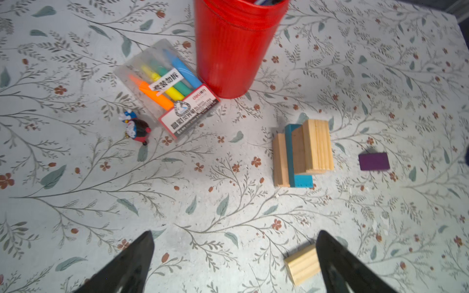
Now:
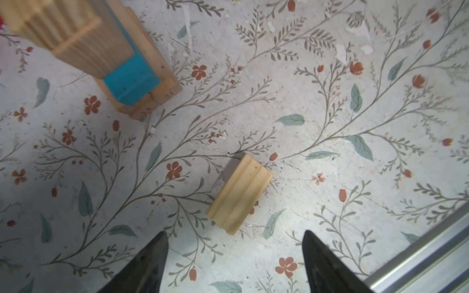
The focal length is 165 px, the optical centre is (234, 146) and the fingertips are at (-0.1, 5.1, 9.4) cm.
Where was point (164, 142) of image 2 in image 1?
[279, 206]
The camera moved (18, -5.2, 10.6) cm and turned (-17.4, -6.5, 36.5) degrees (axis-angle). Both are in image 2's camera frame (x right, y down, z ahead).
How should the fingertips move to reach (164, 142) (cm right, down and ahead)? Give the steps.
In image 1: (279, 206)
Lens distortion: small
With the camera's turn undone = (279, 206) rotated by (17.4, 6.5, -36.5) degrees = (309, 114)
Shift in x = 309 - 164 = 145 px
Pixels from centre = 309 - 234 = 75 px
Depth = (focal length × move right - pixels from centre × move ahead) / shift = (165 × 18 - 75 × 10.6) / 145 = (2970 - 795) / 145 = 2175 / 145 = 15.0 cm
Right of the camera = (x - centre x) × depth / focal length = (164 - 234) × 15.0 / 165 = -6.4 cm
Down from the camera = (y - centre y) × depth / focal length = (142 - 146) × 15.0 / 165 = -0.4 cm
From the fingertips = (right, down, depth) - fingertips = (-6.4, -0.4, 15.0) - (-0.1, 5.1, 9.4) = (-6.3, -5.5, 5.6) cm
Would the fingertips close on that exact spot? no
